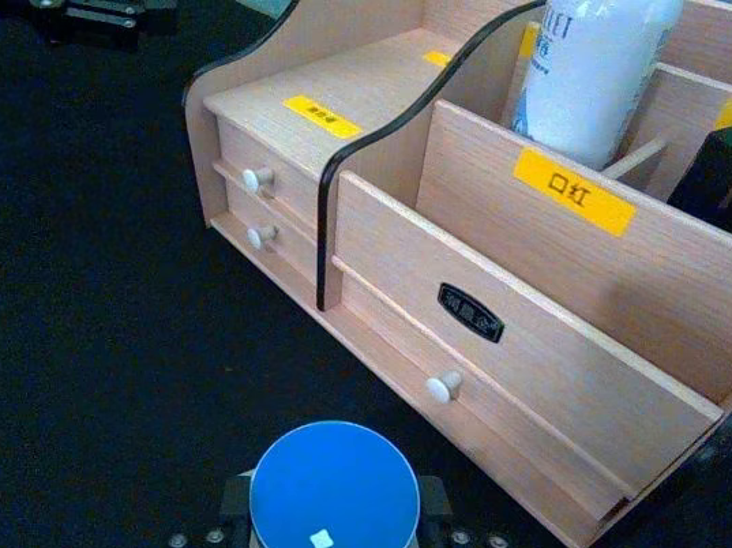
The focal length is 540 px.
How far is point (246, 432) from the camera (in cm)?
25.1
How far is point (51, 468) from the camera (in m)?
0.239
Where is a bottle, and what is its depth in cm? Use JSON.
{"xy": [599, 47], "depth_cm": 18.7}
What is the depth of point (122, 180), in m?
0.389
